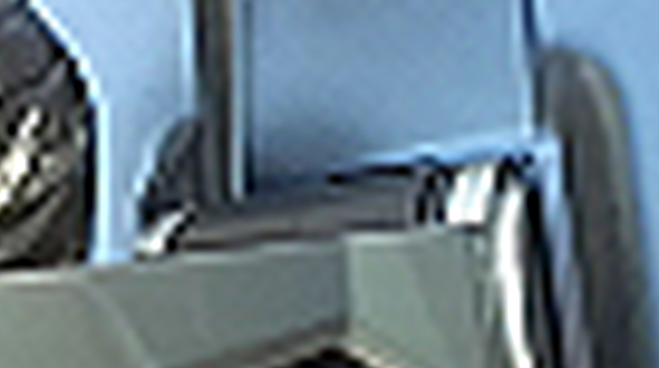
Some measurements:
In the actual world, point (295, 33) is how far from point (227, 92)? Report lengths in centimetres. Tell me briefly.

I'd say 5.1 centimeters.

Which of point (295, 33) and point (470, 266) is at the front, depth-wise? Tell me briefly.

Point (470, 266) is nearer the lens.

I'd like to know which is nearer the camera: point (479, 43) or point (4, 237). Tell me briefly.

Point (4, 237) is nearer.

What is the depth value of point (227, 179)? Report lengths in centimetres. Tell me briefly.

I'd estimate 49.3 centimeters.

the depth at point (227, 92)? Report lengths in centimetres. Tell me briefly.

The depth is 50.8 centimeters.

